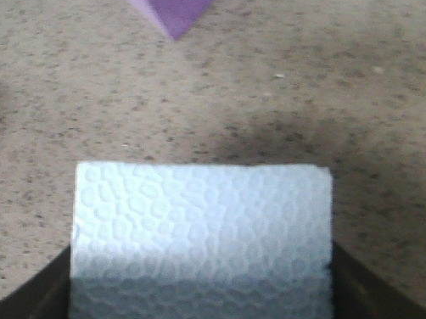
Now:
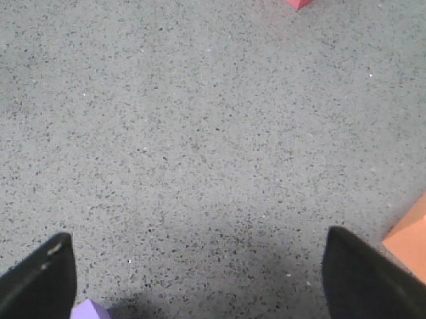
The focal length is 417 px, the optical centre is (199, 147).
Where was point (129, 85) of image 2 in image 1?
out of view
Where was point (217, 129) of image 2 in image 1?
out of view
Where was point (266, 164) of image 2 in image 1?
out of view
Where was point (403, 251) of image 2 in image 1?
out of view
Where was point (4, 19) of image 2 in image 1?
[325, 102]
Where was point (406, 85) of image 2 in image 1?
out of view
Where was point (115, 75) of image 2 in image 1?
out of view
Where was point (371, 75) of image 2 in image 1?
out of view
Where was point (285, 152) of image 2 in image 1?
out of view
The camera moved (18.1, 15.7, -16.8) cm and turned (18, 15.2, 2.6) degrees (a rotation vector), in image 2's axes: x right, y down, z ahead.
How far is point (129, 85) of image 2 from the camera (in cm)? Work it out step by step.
Match in image 1: out of view, so can't triangulate
Depth by eye ≈ 35.4 cm
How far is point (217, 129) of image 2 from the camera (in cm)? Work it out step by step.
Match in image 1: out of view, so can't triangulate
Depth by eye ≈ 34.0 cm
